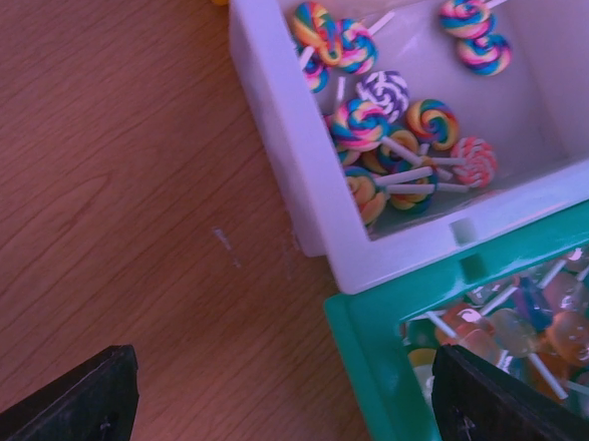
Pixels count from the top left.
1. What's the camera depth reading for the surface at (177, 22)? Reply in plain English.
In this image, the depth of the surface at (177, 22) is roughly 7.0 inches.
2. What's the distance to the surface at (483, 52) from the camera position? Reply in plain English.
The camera sees the surface at (483, 52) at a depth of 7.6 inches.
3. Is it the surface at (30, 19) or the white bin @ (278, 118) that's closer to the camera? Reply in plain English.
Out of the surface at (30, 19) and the white bin @ (278, 118), closest to the camera is the white bin @ (278, 118).
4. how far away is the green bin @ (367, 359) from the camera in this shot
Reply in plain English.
The green bin @ (367, 359) has a depth from the camera of 3.8 inches.
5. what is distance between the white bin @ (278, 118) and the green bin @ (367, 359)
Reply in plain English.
The distance separating the white bin @ (278, 118) and the green bin @ (367, 359) is roughly 2.5 inches.
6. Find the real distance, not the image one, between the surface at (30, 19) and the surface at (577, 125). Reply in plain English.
Going straight from the surface at (30, 19) to the surface at (577, 125) covers 10.1 inches.
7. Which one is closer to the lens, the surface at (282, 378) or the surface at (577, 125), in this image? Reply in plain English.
Between the surface at (282, 378) and the surface at (577, 125), the one more in the foreground is the surface at (282, 378).
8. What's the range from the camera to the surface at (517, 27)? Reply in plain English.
The scene depth at the surface at (517, 27) is 8.1 inches.
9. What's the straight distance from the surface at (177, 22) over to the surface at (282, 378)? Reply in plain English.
In the real scene, the surface at (177, 22) and the surface at (282, 378) are separated by 6.5 inches, point to point.
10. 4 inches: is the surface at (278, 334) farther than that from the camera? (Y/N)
Y
